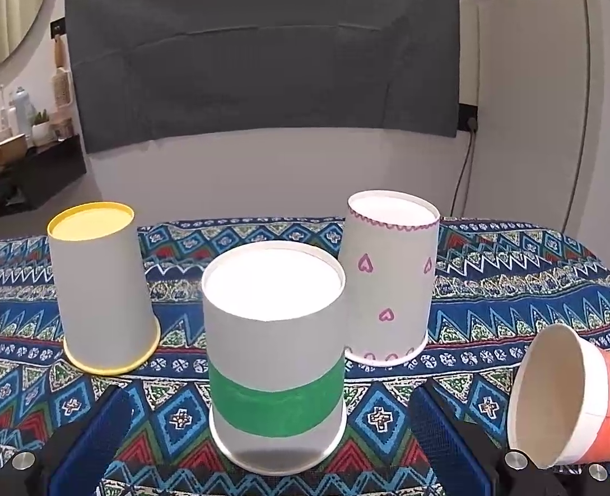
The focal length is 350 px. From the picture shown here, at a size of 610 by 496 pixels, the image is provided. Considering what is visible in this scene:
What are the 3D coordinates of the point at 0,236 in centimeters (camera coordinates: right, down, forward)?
(-118.9, -9.3, 97.1)

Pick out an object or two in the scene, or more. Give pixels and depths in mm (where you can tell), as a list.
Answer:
- black wall shelf (3, 187): 704 mm
- tall white refrigerator (602, 142)

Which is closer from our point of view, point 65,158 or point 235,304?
point 235,304

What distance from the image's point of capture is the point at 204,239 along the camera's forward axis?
0.345 meters

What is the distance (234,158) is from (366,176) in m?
0.392

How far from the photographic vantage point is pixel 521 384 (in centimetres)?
16.3

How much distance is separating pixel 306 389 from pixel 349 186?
0.954m

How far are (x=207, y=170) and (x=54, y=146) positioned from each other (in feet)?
1.549

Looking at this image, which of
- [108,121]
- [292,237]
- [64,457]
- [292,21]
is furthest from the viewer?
[108,121]

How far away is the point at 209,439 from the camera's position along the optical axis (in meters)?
0.152

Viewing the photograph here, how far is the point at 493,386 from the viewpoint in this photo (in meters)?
0.184

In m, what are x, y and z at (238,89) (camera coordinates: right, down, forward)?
(-0.171, -0.442, 0.872)

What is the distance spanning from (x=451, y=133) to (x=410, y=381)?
0.980 m

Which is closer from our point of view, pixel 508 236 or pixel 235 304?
pixel 235 304

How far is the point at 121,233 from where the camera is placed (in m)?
0.164

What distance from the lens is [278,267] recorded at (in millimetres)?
129

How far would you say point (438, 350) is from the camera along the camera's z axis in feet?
0.700

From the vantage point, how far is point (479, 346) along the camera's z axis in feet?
0.712
